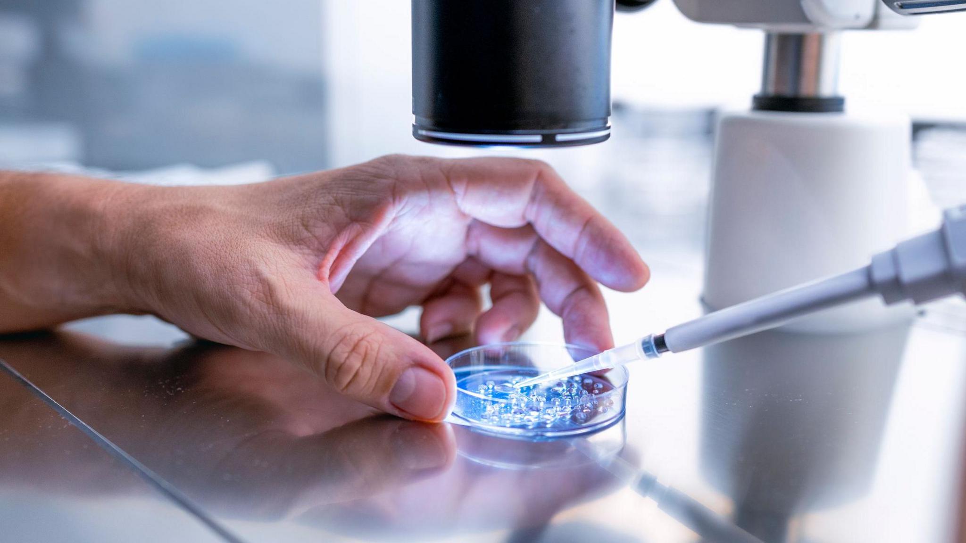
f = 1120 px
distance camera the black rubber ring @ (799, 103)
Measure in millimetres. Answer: 494 millimetres
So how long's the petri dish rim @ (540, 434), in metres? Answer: 0.057 metres
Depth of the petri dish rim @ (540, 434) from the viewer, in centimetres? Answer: 37.7 centimetres
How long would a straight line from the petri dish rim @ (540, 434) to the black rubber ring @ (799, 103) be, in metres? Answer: 0.211 metres
